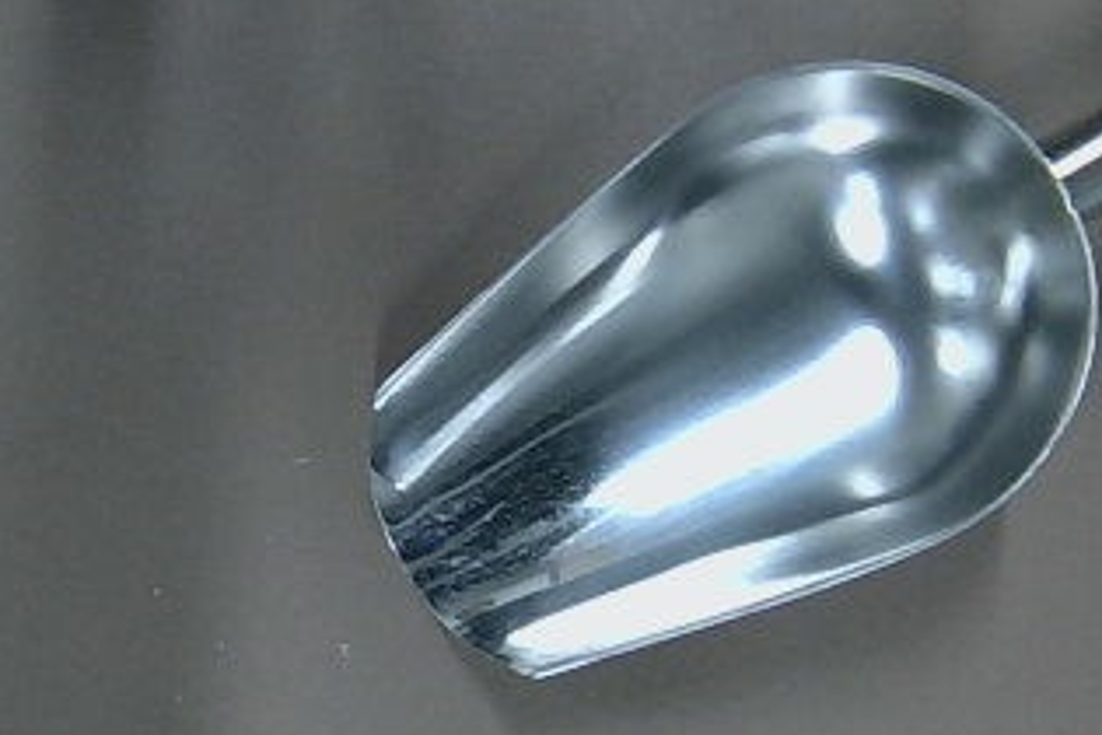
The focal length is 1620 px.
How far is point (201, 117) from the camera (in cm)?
35.9
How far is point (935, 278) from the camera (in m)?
0.328
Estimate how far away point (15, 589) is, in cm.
36.2
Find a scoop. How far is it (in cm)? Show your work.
Position in the image: (753, 369)
Opposite edges: (871, 66), (1023, 483)
Apparent size = sqrt((1023 - 871)^2 + (483 - 66)^2) = 444 px
Actual size ≈ 8.8 cm
Depth = focal length * actual size / apparent size = 1620 * 8.8 / 444 = 32.1 cm
